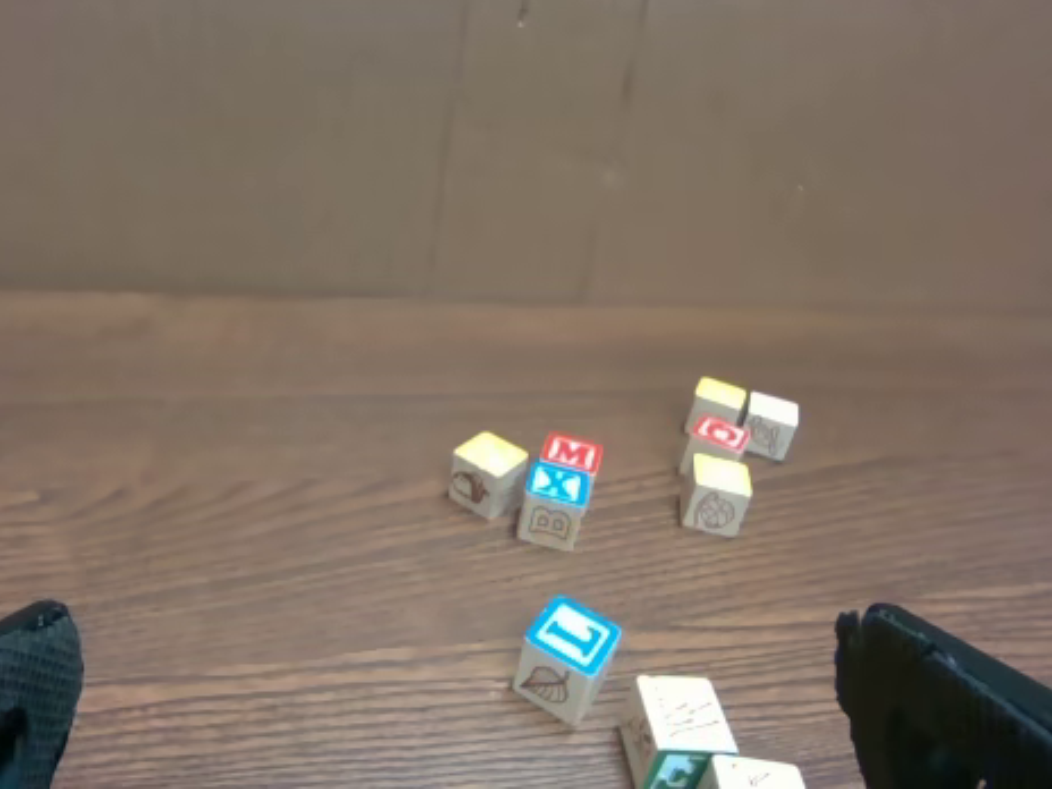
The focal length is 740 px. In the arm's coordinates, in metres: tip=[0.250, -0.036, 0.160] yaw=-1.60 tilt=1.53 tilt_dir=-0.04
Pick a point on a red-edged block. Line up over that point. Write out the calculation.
Red-edged block: at (567, 450)
Going straight down, the gripper lands: below the image
Offset right in the image: about 0.084 m
Offset up in the image: about 0.266 m
Image right, in the arm's axes = (cos(yaw), sin(yaw)) = (cos(-1.60), sin(-1.60)) = (-0.029, -1.000)
Image up, in the arm's axes = (-sin(yaw), cos(yaw)) = (1.000, -0.029)
Move = offset right * image right + offset up * image up = 0.084 * (-0.029, -1.000) + 0.266 * (1.000, -0.029) = (0.264, -0.092) m
Target = tip + move = (0.250, -0.036) + (0.264, -0.092) = (0.514, -0.128) m
Length of the move = sqrt(0.264^2 + (-0.092)^2) = 0.280 m
Lined up to begin with (within 0.02 m)? 0.280 >= 0.02, so no
